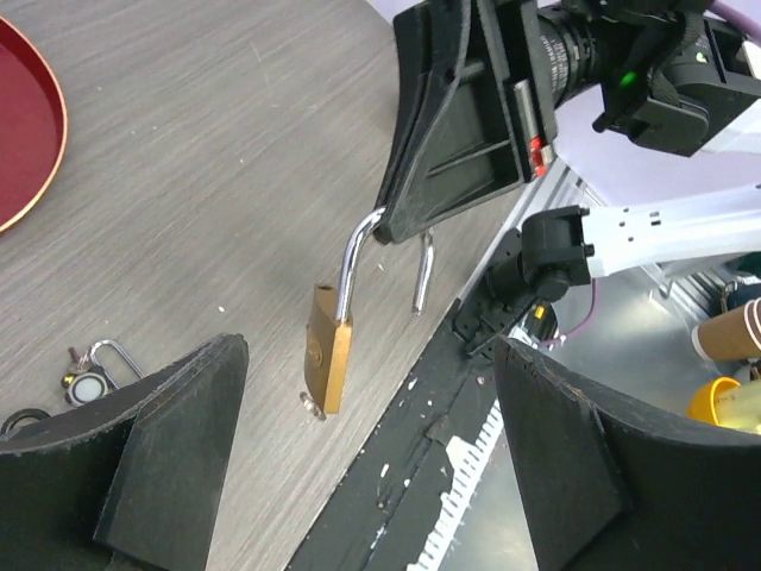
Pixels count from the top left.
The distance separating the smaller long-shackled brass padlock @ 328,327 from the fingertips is 0.09 m.
